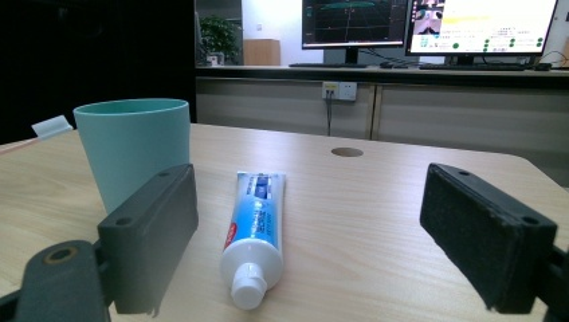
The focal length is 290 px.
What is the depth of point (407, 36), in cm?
154.9
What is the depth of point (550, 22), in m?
1.26
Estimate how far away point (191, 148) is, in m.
0.47
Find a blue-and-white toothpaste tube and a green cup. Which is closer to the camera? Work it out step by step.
Blue-and-white toothpaste tube: pixel (251, 264), depth ≈ 16.4 cm
Green cup: pixel (133, 130), depth ≈ 20.7 cm
Comparison: 16.4 < 20.7
Closer: blue-and-white toothpaste tube
